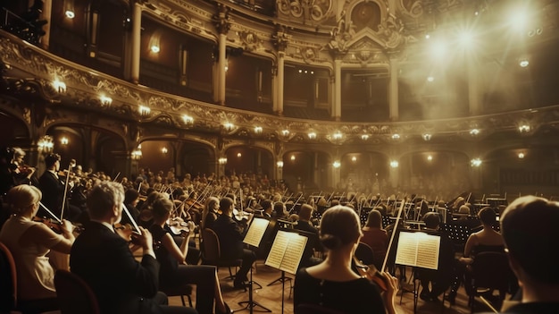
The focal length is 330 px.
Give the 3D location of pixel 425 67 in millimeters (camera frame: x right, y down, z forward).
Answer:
(9936, -6077, 22703)

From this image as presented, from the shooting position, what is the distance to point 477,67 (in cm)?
2053

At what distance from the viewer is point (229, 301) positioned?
5008mm

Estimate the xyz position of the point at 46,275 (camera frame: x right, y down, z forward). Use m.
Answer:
(-2.18, 1.11, 3.12)

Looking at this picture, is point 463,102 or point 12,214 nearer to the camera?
point 12,214

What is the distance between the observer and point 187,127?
1587 cm

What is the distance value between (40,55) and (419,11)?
859 inches

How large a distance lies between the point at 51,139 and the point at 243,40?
482 inches

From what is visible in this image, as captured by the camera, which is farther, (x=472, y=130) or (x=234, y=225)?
(x=472, y=130)

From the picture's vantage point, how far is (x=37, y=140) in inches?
394

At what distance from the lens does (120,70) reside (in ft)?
50.3

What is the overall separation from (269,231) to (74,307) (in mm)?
3251

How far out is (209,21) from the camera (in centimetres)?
1811

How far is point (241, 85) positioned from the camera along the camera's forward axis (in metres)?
22.0

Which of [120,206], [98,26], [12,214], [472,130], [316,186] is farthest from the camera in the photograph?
[316,186]

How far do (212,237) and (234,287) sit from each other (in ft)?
3.90

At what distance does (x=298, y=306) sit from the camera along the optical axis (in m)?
2.04

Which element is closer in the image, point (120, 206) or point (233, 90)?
point (120, 206)

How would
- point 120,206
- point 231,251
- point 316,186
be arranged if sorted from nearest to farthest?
point 120,206 → point 231,251 → point 316,186

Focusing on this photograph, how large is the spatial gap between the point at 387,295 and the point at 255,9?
20774 mm

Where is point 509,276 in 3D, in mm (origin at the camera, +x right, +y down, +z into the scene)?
(2692, 1401, 3906)

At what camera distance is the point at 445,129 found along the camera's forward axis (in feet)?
65.8

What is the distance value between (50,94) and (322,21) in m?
17.9
